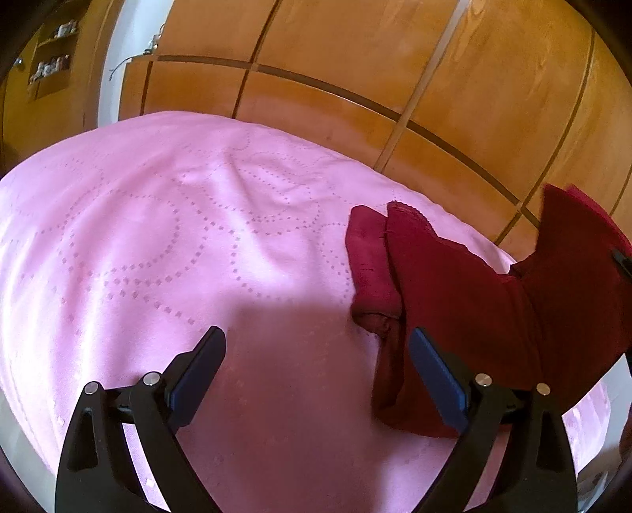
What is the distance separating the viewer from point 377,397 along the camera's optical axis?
123 mm

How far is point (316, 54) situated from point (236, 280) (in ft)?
1.58

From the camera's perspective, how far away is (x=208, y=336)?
0.10 meters

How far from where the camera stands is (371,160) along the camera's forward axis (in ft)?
1.58

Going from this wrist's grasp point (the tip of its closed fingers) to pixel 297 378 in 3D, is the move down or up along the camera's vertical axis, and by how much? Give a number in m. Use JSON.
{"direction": "down", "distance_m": 0.025}

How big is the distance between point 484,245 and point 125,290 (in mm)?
536

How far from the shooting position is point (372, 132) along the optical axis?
0.45m

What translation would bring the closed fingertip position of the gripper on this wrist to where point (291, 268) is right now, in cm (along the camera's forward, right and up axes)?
(3.8, -1.7, 3.2)

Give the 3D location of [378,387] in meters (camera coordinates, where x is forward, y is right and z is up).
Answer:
(0.127, 0.037, -0.073)

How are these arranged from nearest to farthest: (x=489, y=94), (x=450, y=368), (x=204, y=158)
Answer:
(x=450, y=368), (x=204, y=158), (x=489, y=94)

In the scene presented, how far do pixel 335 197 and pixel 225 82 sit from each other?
0.42 metres

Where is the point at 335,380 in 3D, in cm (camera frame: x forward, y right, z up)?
(12.5, 1.1, -6.5)

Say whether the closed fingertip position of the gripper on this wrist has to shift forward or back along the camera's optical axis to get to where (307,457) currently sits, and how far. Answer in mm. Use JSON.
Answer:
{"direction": "back", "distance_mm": 42}

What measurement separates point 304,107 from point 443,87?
0.978 ft

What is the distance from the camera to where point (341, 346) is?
0.14 meters

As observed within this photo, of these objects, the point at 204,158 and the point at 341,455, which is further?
the point at 204,158

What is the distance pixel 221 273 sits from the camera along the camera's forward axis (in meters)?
0.14

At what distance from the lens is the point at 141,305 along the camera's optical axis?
0.338 ft

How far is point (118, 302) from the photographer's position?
0.303 feet

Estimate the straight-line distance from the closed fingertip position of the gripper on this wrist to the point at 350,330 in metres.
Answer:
0.03

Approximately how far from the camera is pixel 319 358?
131mm

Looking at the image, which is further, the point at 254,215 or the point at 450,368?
the point at 254,215

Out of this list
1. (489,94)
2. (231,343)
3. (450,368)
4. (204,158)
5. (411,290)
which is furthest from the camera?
(489,94)

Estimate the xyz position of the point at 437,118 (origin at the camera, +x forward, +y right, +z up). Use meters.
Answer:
(0.394, 0.252, 0.301)

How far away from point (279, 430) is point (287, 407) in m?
0.01

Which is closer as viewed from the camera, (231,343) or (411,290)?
(231,343)

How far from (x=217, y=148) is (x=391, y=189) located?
0.928 ft
